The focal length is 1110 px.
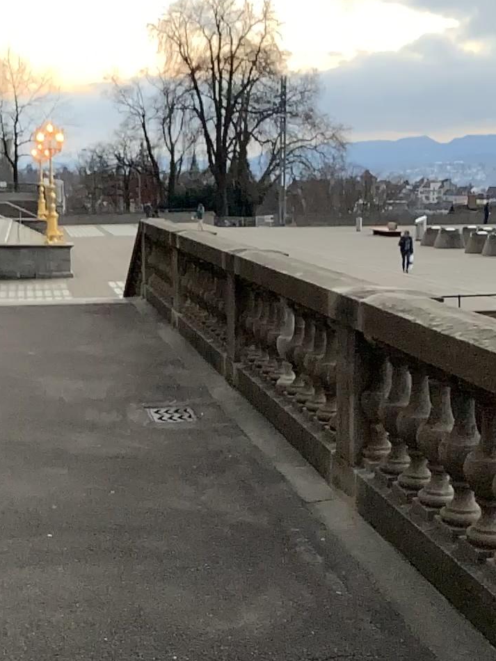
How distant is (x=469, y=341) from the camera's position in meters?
4.02

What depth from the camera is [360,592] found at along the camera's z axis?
443 centimetres

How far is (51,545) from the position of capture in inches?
187

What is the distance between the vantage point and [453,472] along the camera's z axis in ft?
15.1

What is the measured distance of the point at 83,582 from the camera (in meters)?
4.36

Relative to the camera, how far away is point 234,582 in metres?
4.46
